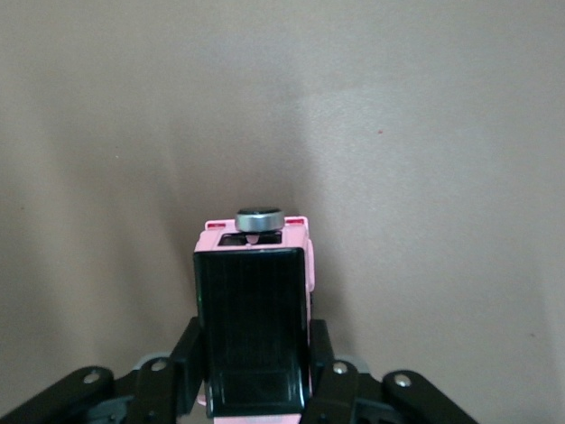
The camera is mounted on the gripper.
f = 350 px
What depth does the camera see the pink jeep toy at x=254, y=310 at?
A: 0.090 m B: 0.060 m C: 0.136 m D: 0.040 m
C
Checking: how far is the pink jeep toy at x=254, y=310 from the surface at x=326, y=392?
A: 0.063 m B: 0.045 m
B
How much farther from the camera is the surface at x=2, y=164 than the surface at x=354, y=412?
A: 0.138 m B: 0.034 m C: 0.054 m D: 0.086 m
D
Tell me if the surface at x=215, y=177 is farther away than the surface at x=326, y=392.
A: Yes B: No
A
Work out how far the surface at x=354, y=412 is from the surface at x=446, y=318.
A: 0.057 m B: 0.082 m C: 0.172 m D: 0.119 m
D
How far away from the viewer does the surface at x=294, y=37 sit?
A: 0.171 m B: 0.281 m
A
